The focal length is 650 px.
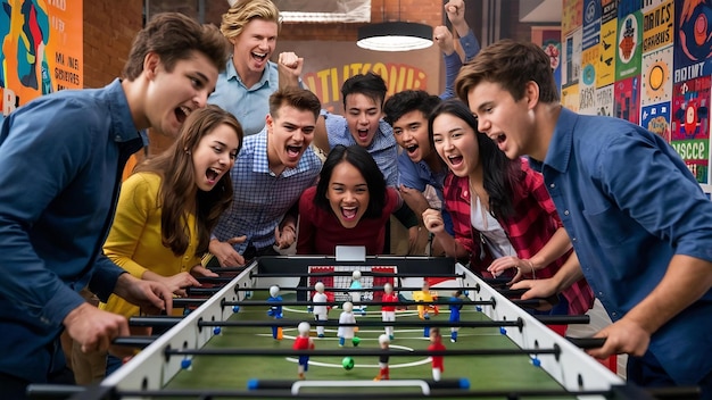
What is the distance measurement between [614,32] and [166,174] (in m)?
3.88

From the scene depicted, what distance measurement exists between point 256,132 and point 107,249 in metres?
1.61

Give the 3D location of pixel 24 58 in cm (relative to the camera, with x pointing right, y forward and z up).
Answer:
(-193, 377, 82)

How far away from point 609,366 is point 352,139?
72.6 inches

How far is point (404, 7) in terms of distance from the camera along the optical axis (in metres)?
7.38

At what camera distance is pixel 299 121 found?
3135 millimetres

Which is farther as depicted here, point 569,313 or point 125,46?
point 125,46

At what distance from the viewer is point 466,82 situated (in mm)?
2020

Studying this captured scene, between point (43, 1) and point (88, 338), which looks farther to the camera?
point (43, 1)

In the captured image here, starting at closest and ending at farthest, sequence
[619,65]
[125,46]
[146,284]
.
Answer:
[146,284]
[619,65]
[125,46]

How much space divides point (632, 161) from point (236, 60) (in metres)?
2.64

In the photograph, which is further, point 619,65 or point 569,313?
point 619,65

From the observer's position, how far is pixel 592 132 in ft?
5.60

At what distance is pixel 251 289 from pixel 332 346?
529mm

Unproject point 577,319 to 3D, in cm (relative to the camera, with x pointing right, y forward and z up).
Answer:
(56, 164, -30)

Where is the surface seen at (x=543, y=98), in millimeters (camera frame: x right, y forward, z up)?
(561, 1942, 305)

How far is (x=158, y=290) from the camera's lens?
6.64 ft

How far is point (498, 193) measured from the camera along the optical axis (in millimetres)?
2588

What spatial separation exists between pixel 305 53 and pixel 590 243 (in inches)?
241

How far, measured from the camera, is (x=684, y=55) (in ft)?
13.2

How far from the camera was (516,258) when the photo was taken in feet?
8.09

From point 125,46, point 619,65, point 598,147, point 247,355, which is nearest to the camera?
point 247,355

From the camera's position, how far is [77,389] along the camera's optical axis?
1051mm
